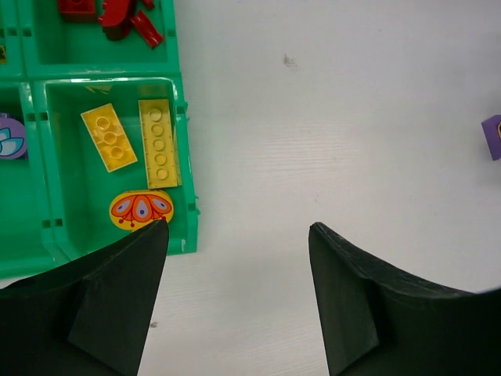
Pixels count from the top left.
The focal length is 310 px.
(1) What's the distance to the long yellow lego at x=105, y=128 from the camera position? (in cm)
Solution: It's roughly 30.7 centimetres from the lens.
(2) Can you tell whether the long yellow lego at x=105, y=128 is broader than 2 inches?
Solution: Nope
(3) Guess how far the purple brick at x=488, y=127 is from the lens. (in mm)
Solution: It's 449 millimetres away.
